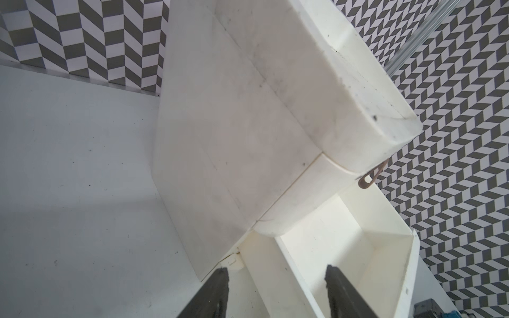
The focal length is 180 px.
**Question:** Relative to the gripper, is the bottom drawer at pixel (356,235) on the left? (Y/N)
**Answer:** N.

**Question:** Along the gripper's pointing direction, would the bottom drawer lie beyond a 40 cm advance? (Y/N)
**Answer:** N.

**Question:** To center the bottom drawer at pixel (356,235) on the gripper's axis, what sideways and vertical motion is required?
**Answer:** 15.3 cm right, 15.0 cm down.

